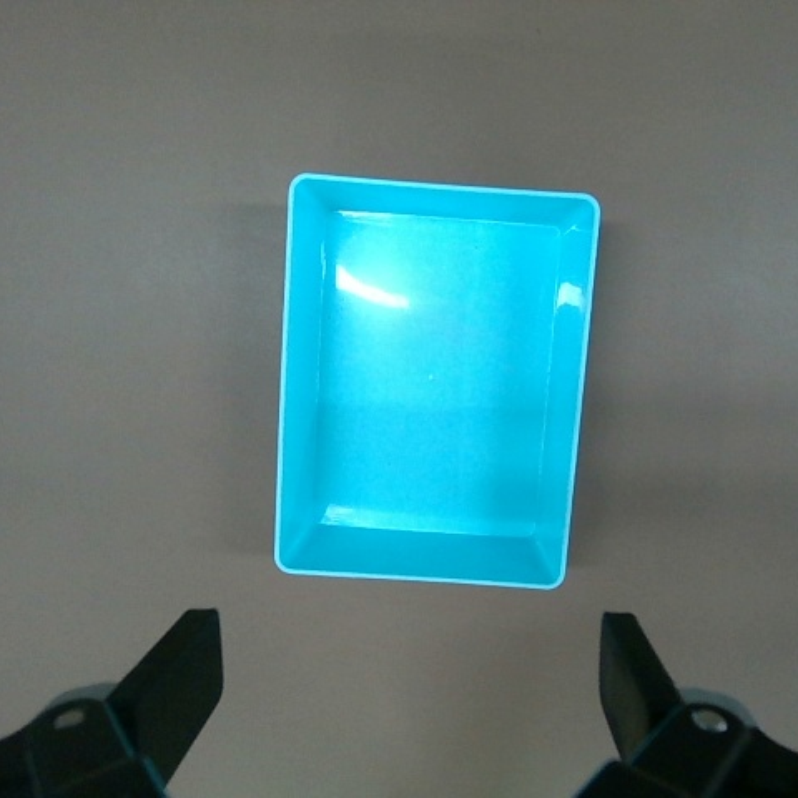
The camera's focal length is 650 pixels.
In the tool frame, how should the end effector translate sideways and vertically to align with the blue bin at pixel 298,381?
4.8 in to the left and 1.9 in up
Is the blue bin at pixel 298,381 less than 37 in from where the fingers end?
Yes
